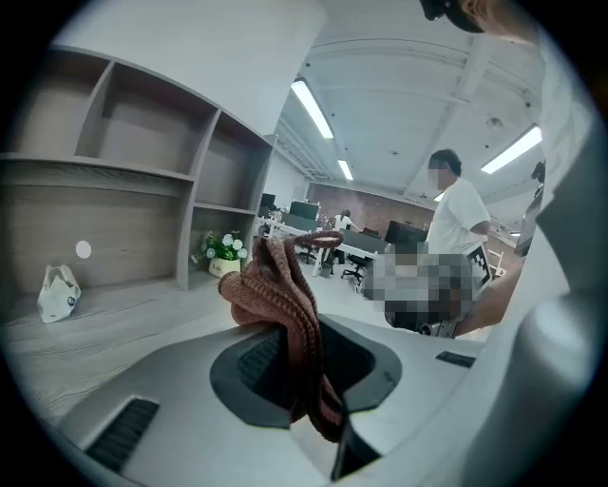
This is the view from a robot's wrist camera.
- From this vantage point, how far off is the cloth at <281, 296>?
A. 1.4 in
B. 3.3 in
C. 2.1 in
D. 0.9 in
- B.
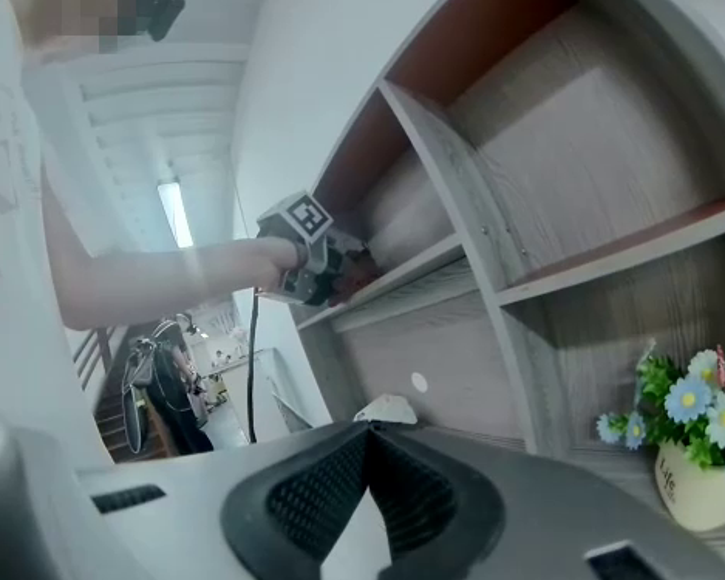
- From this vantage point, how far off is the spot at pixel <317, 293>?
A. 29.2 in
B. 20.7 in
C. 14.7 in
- C.
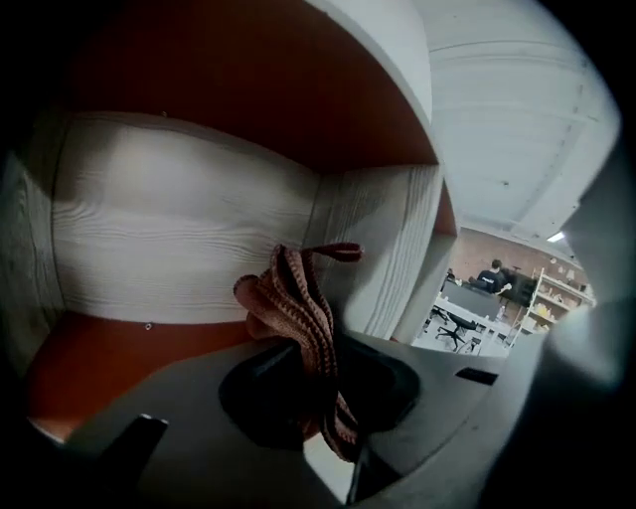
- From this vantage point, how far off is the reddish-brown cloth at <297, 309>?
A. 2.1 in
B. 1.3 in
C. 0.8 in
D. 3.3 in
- D.
